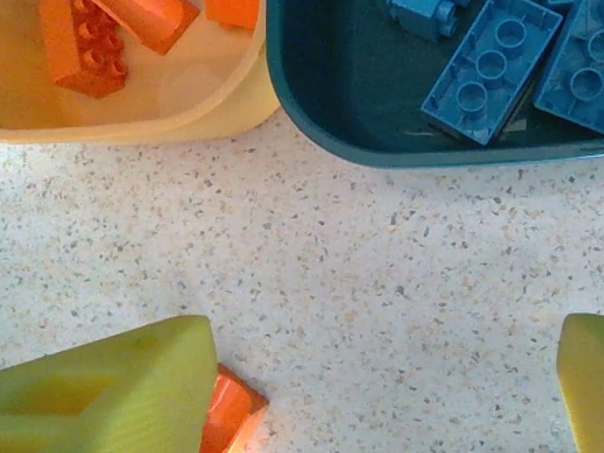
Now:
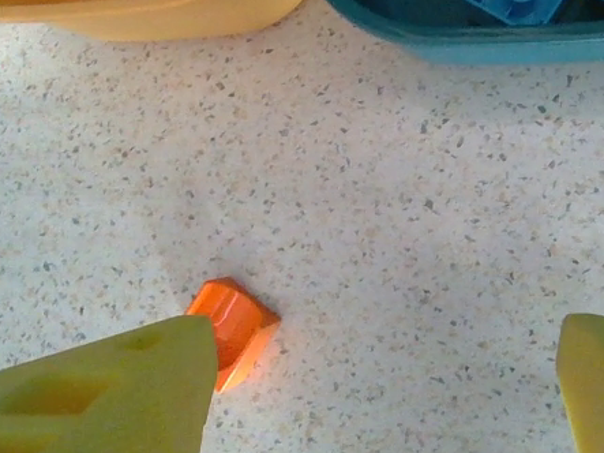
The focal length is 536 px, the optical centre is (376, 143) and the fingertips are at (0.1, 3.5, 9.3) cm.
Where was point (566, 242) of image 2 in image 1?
[524, 321]
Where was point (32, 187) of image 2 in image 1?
[32, 281]
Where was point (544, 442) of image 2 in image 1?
out of view
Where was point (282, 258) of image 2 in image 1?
[269, 344]
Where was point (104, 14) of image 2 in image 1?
[106, 136]
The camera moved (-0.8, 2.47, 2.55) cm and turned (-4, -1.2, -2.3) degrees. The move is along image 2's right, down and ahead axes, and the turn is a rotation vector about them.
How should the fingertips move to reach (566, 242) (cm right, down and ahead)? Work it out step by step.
Match in image 1: (524, 321)
Lens distortion: small
With the camera's turn undone = (524, 321) rotated by (4, 1.2, 2.3) degrees = (527, 287)
Parallax in y = 287 − 242 = 45 px
Pixels from centre = 287 − 143 = 144 px
Depth = (focal length × move down − pixels from centre × move ahead) / parallax = (536 × 2.47 − 144 × 2.55) / 45 = (1323.92 − 367.2) / 45 = 956.72 / 45 = 21.3 cm
Right of the camera = (x − centre x) × depth / focal length = (566 − 376) × 21.3 / 536 = 7.6 cm
Down from the camera = (y − centre y) × depth / focal length = (242 − 143) × 21.3 / 536 = 3.9 cm
From the fingertips = (right, down, depth) − fingertips = (7.6, 3.9, 21.3) − (0.1, 3.5, 9.3) = (7.5, 0.4, 12.0) cm
Would the fingertips close on that exact spot? no
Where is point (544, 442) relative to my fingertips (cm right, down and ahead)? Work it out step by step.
Match in image 1: out of view, so can't triangulate
Depth ≈ 19.6 cm
Right of the camera ≈ 6.2 cm
Down from the camera ≈ 11.1 cm
From the fingertips = (right, down, depth) − fingertips = (6.2, 11.1, 19.6) − (0.1, 3.5, 9.3) = (6.1, 7.6, 10.3) cm
Would the fingertips close on that exact spot? no
